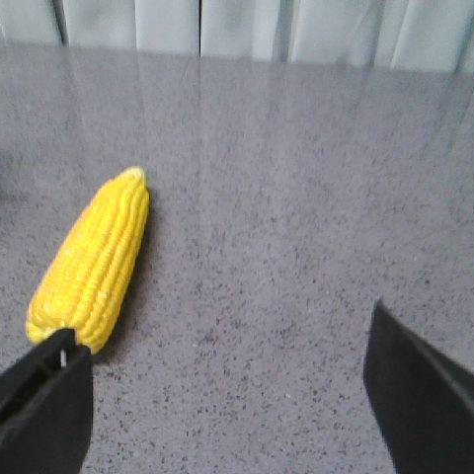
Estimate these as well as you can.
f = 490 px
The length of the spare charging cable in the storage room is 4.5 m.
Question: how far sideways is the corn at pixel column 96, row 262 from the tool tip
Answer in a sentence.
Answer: The lateral move that lines the hand up with the corn at pixel column 96, row 262 is 8 cm left.

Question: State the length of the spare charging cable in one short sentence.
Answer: The spare charging cable is 4.5 m long.

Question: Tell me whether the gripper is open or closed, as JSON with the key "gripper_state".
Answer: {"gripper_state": "open"}

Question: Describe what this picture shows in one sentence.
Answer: A yellow corn cob lies on a speckled grey surface, with two dark gripper fingers at the bottom of the view and a pale, ridged backdrop at the top.

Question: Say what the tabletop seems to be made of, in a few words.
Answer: Speckled stone or a stone-like laminate

